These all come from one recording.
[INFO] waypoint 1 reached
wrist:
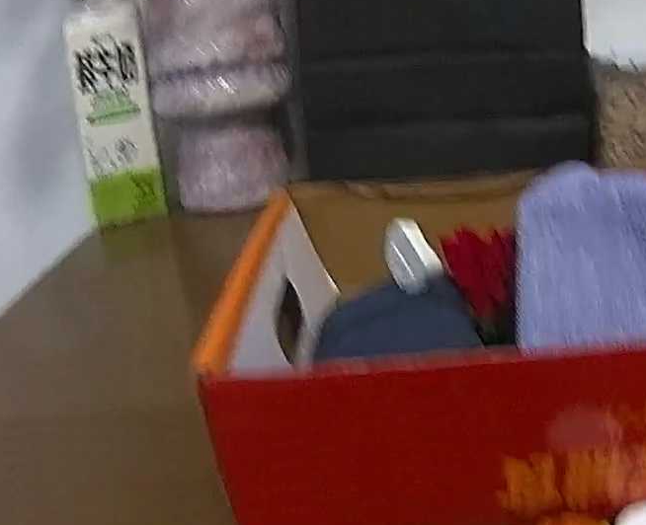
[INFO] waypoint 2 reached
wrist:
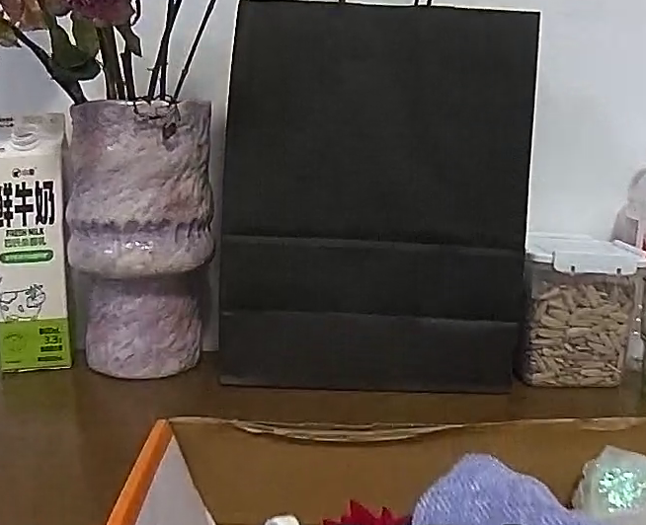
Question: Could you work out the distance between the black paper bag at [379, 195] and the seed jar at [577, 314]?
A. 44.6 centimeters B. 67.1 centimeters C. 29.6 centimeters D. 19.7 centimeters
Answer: D.

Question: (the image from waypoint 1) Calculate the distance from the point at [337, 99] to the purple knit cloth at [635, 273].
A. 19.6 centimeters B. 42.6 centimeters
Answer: B.

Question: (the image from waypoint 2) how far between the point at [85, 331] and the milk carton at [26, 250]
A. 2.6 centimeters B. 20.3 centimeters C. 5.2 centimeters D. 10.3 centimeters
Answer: D.

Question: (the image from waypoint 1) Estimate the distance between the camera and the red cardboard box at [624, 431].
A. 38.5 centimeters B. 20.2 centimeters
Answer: B.

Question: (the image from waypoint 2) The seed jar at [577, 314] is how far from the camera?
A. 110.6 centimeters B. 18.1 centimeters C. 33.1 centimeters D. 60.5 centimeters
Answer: D.

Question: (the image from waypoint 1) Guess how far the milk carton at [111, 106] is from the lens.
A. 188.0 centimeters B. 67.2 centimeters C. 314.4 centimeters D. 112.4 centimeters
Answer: B.

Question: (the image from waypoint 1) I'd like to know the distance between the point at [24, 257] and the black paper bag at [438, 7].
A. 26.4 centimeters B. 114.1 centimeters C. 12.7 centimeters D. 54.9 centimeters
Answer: D.

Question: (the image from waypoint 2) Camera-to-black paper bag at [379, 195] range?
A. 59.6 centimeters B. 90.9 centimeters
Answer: A.

